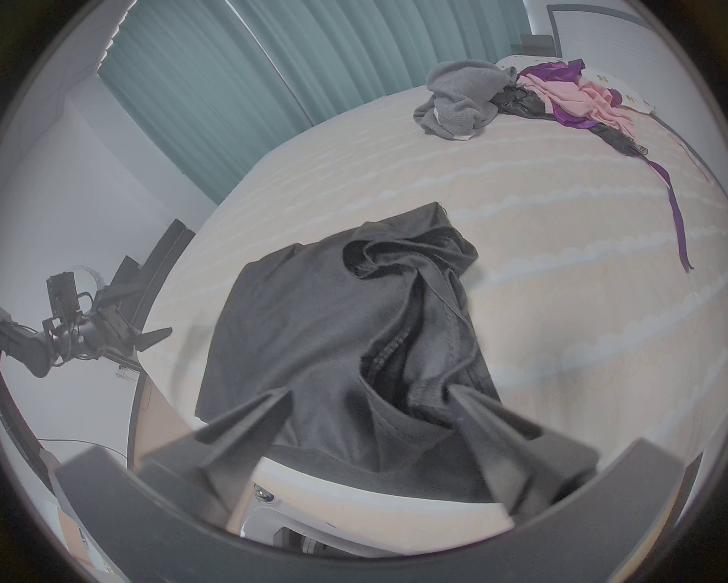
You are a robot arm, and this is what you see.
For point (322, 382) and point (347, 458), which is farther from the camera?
Point (322, 382).
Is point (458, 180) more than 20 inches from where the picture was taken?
Nope.
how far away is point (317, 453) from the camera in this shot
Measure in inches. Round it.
4 inches.
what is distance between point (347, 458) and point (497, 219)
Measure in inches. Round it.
9 inches.
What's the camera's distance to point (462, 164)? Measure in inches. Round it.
9 inches.
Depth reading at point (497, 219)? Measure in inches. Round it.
6 inches.
